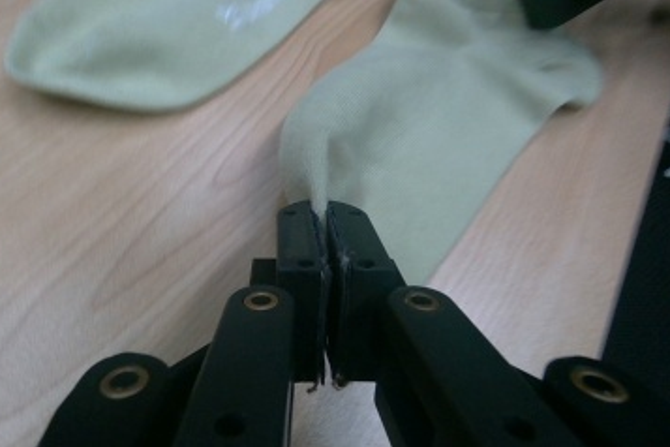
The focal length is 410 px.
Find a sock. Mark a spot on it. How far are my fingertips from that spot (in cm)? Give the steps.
Where the fingertips would meet: at (314, 250), depth ~ 11.4 cm
Sock: at (128, 53), depth ~ 15.2 cm
Ahead = object depth - fingertip depth = 15.2 - 11.4 = 3.8 cm
Right of the fingertips ~ -6.6 cm
Down from the fingertips ~ -7.1 cm
Total distance = sqrt(ahead**2 + right**2 + down**2) = sqrt(3.8**2 + (-6.6)**2 + (-7.1)**2) = 10.4 cm
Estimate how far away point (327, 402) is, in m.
0.11
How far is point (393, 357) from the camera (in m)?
0.07
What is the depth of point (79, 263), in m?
0.11
